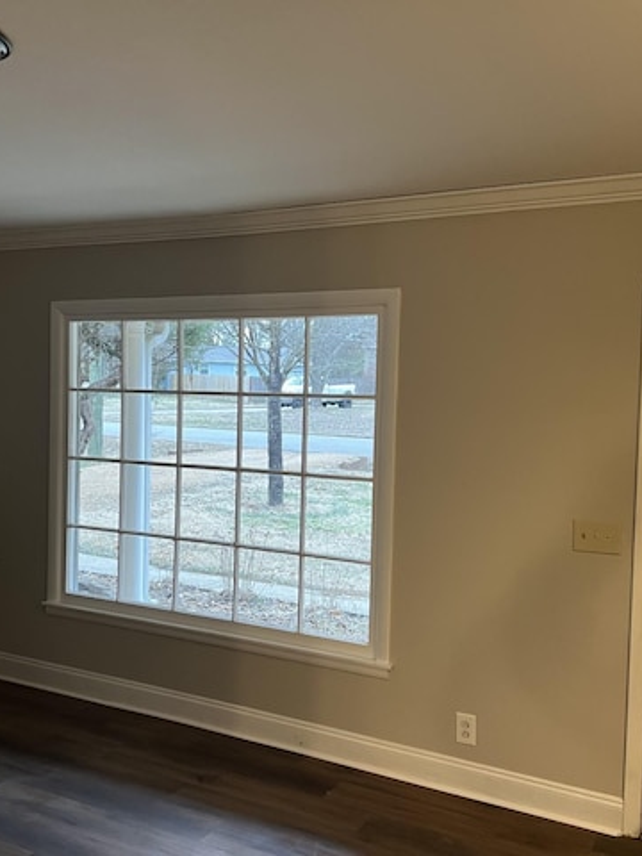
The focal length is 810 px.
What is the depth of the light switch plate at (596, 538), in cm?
293.6
